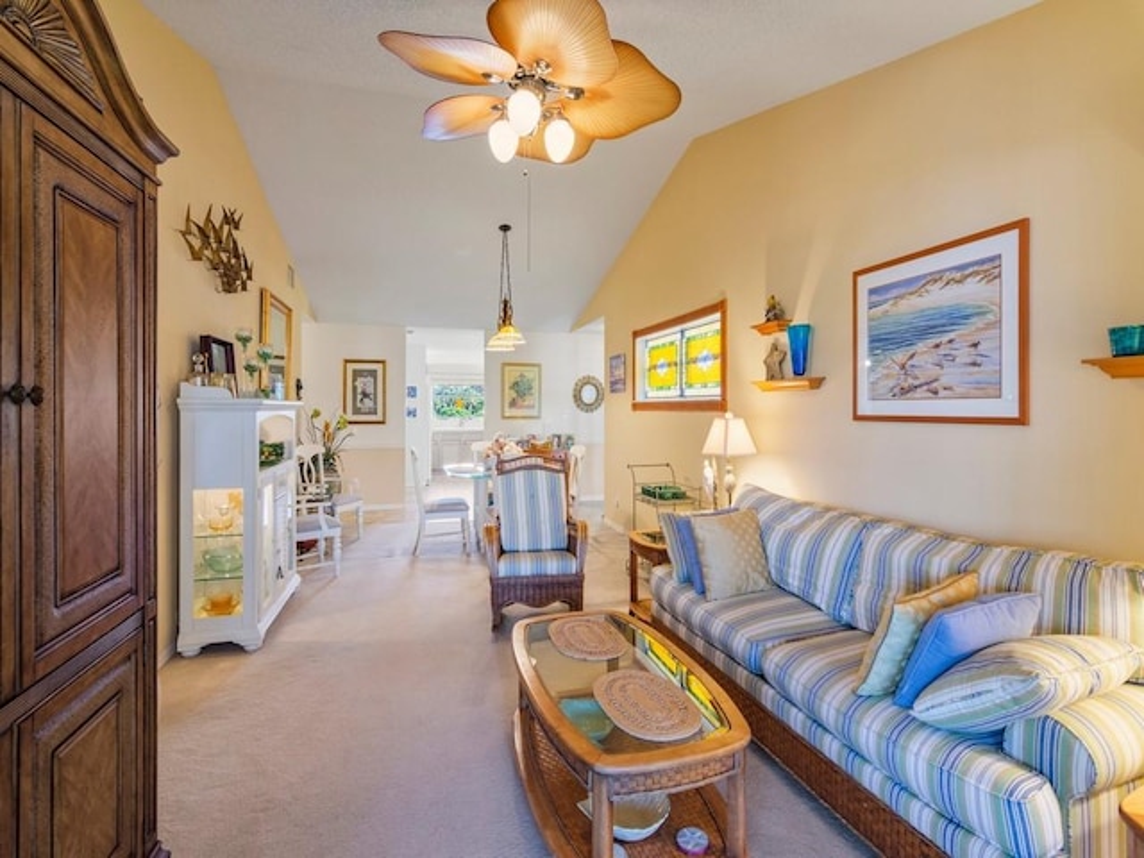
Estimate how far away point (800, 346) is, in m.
3.232
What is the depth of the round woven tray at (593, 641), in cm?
227.0
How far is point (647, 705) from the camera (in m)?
1.734
